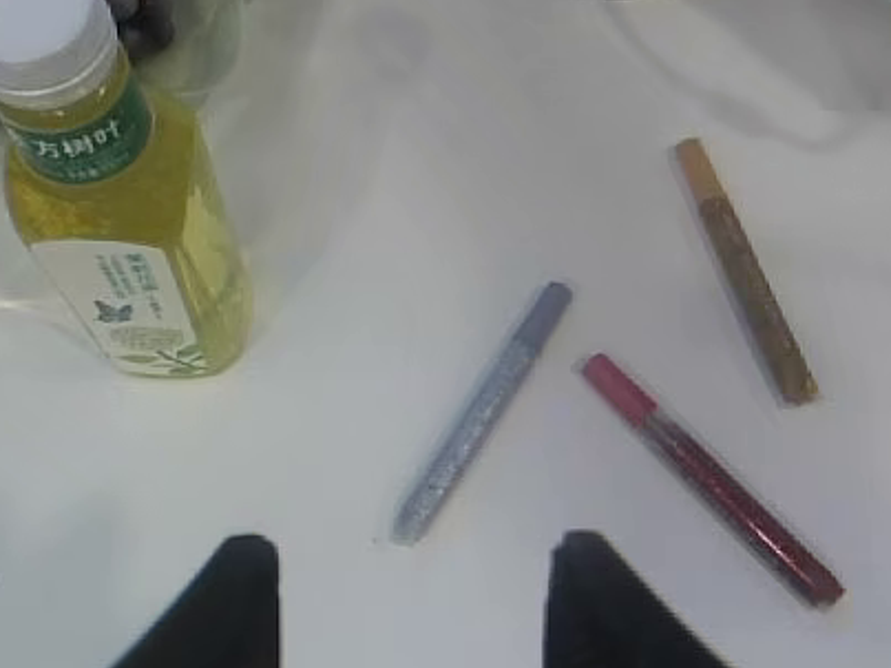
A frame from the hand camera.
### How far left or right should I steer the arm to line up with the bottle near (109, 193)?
9.2 centimetres left

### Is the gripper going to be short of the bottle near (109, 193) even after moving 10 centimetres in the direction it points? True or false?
True

